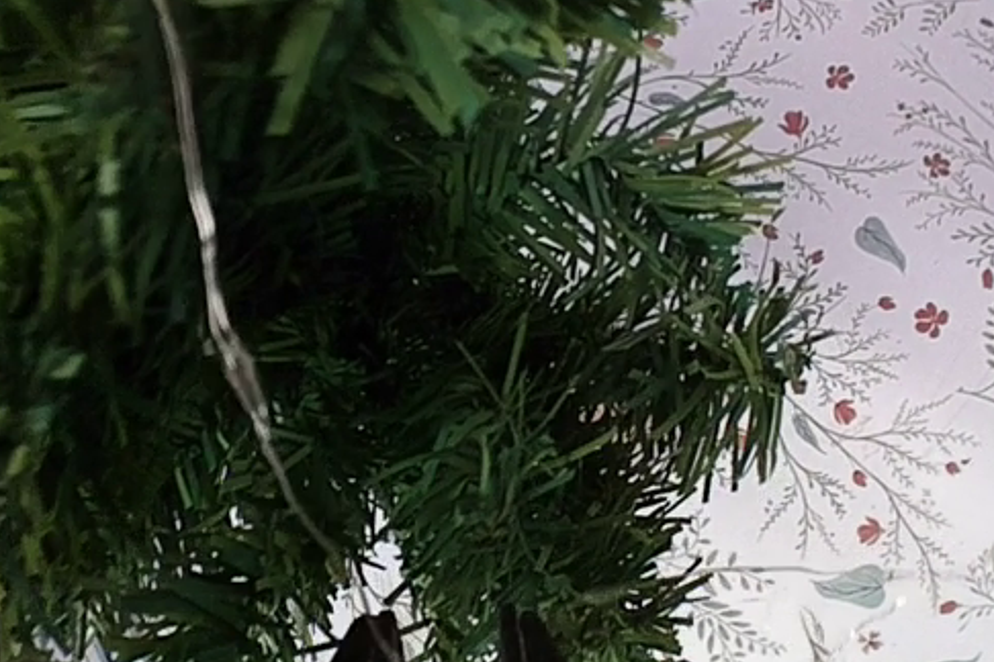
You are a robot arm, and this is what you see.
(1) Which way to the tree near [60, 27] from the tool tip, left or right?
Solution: left
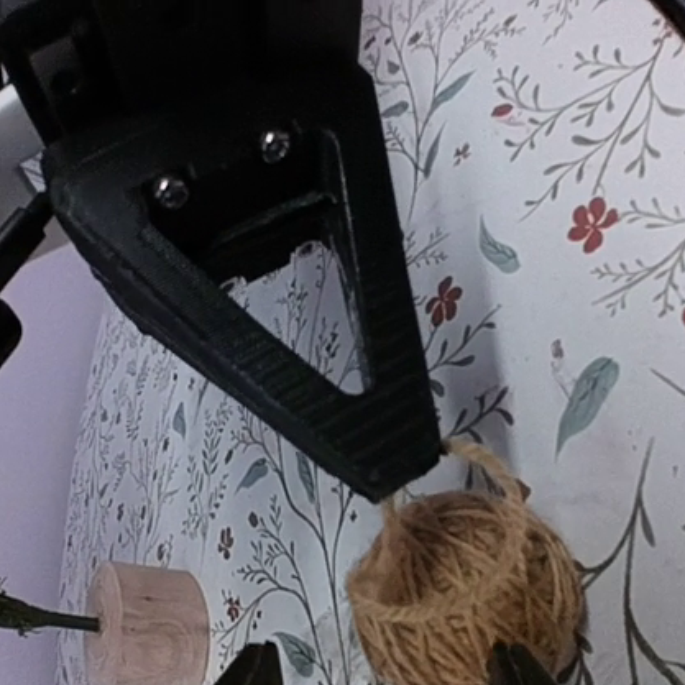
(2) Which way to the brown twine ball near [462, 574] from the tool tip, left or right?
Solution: right
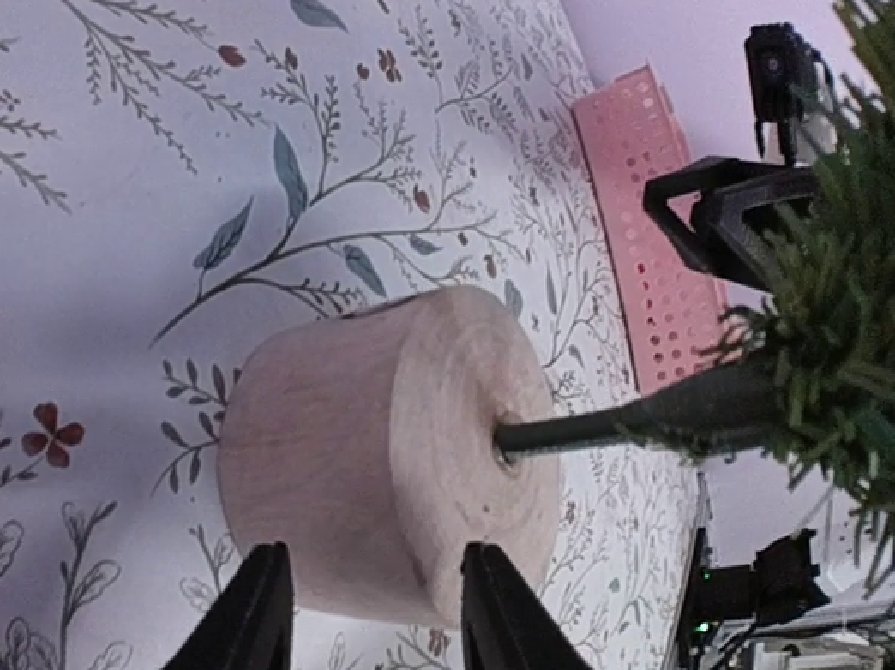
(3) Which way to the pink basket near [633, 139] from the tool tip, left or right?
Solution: right
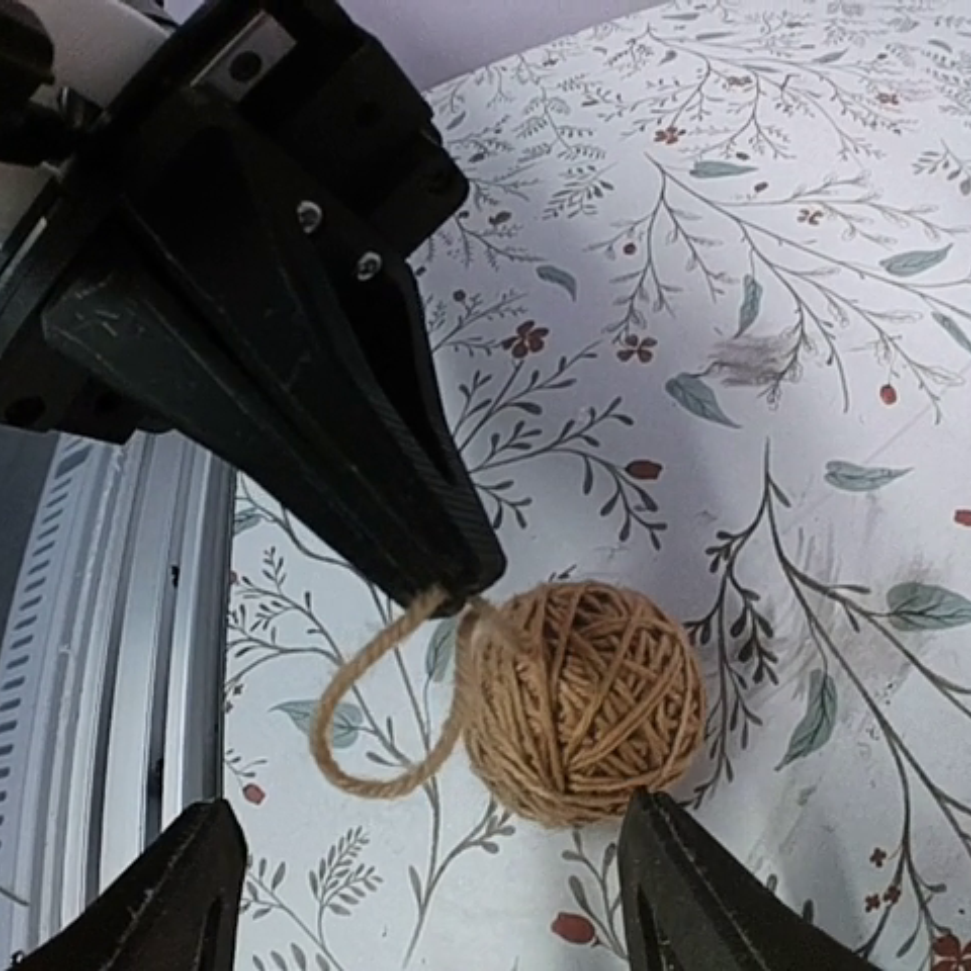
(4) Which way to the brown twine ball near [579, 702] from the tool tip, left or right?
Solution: right
